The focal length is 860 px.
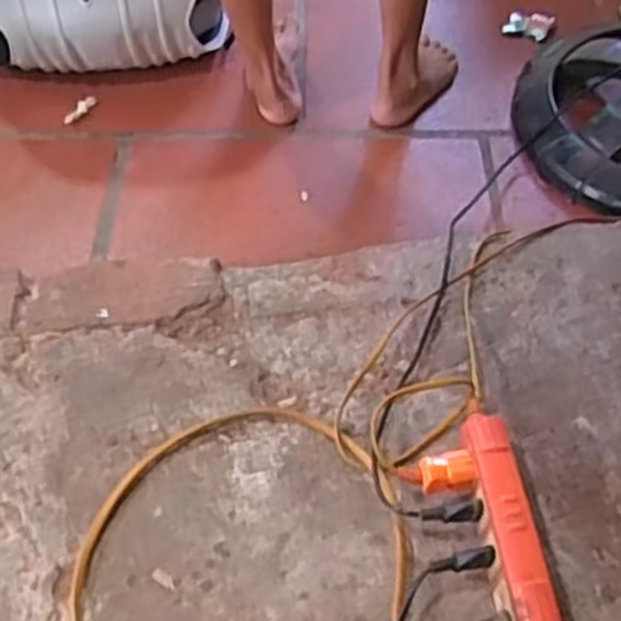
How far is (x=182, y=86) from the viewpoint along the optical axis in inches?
48.21

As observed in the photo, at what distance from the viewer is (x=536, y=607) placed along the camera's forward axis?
0.654m

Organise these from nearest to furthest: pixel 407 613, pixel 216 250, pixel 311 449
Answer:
pixel 407 613
pixel 311 449
pixel 216 250

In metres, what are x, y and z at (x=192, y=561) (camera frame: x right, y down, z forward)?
(-0.101, 0.214, 0.745)

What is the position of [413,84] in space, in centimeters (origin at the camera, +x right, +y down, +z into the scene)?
(13.6, -30.0, 111.8)

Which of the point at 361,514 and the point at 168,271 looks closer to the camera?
the point at 361,514

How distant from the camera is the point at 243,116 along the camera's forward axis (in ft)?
3.866

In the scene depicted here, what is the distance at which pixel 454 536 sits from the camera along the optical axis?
74.6 cm

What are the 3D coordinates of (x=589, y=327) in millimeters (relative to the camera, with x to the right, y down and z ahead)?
(280, 17, 853)

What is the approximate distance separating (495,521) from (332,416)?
0.190 m

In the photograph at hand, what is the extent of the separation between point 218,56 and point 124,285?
0.502 m

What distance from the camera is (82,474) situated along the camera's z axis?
31.28 inches

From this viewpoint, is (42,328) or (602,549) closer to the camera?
(602,549)

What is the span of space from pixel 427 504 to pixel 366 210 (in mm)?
437

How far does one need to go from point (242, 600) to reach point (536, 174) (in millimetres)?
653

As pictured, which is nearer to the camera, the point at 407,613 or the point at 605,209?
the point at 407,613

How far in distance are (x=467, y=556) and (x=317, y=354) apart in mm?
259

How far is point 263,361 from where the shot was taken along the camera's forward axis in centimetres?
86.5

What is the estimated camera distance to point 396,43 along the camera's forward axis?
1086 mm

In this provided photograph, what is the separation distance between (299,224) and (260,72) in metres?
0.212

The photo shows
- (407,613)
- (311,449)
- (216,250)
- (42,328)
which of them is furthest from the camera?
(216,250)

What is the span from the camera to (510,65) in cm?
121.5

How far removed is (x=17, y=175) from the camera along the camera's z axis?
112.4cm
